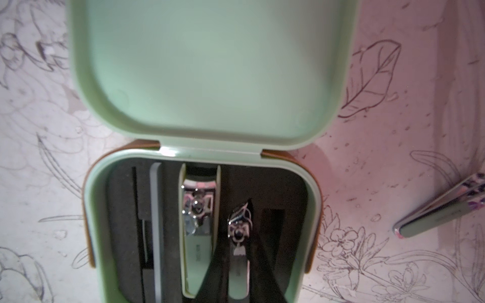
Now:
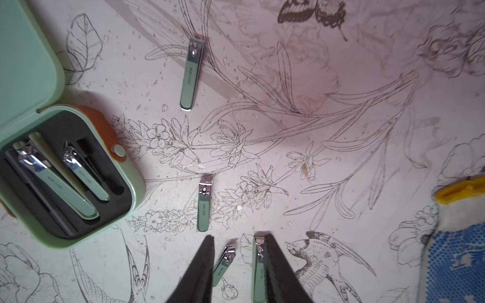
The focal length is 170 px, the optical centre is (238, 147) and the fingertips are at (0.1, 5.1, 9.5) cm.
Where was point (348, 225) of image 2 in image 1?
out of view
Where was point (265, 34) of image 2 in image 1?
out of view
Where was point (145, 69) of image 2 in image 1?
[398, 165]
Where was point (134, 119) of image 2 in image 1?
[333, 209]
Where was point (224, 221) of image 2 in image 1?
out of view
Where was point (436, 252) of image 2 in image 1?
out of view
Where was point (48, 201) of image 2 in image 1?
[160, 257]
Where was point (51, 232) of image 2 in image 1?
[123, 291]
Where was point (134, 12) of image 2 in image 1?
[450, 93]
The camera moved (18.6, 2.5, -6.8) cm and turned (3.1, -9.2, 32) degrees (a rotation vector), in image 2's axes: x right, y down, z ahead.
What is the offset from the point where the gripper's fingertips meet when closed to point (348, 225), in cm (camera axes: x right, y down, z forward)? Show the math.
Match in image 1: out of view, so can't triangulate
Depth ≈ 19.4 cm
Right of the camera ≈ 12.5 cm
Down from the camera ≈ 8.3 cm
From the fingertips = (right, down, depth) - fingertips = (12.5, 8.3, 19.4) - (0.1, 5.1, 9.5) = (12.4, 3.2, 9.9) cm
Would closing now pinch that exact spot? no
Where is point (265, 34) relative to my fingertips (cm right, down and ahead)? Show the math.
Match in image 1: out of view, so can't triangulate
Depth ≈ 15.3 cm
Right of the camera ≈ 2.4 cm
Down from the camera ≈ -9.5 cm
From the fingertips = (right, down, depth) - fingertips = (2.4, -9.5, 15.3) - (0.1, 5.1, 9.5) = (2.3, -14.6, 5.8) cm
Would closing now pinch that exact spot? no
